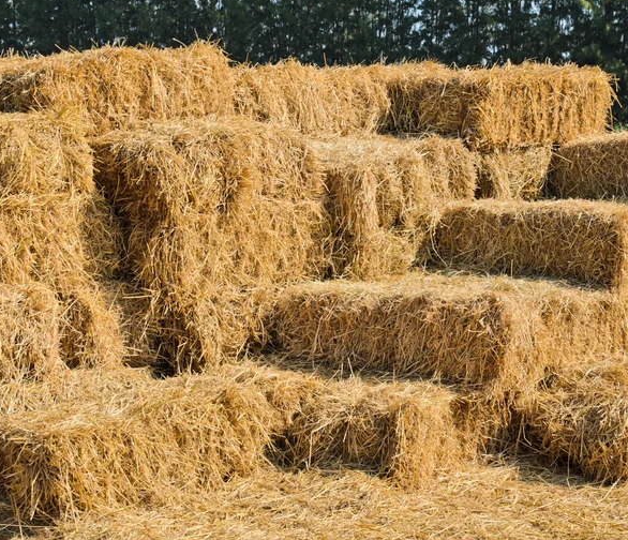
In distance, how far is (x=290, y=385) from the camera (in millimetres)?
10954

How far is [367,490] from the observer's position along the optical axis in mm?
10047

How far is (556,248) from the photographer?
13.6m

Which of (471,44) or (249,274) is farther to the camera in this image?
(471,44)

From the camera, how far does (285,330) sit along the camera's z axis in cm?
1239

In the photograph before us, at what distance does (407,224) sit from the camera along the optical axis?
13937mm

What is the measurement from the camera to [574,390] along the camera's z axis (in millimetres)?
11695

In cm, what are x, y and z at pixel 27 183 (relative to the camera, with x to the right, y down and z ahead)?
(-152, -46, 1067)

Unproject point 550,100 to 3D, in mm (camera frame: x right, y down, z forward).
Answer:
(1958, -1408, 16639)

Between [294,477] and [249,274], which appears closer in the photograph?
[294,477]

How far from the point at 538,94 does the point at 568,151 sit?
0.58 meters

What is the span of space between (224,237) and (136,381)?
157cm

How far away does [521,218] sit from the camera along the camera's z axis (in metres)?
13.8

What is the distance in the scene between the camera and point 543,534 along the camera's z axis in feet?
31.0

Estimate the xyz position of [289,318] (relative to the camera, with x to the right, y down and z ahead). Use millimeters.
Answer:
(-148, 300, 12336)

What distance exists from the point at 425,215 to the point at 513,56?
25.5m

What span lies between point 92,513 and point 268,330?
3.49 m

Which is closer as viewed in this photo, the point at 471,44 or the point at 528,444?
the point at 528,444

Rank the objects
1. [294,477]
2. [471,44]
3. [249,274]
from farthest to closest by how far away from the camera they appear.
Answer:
[471,44] → [249,274] → [294,477]

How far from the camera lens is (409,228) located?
552 inches

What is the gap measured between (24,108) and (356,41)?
3040 cm

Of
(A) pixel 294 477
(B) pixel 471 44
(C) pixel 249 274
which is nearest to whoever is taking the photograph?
(A) pixel 294 477

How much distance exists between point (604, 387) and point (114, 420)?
3.35 metres
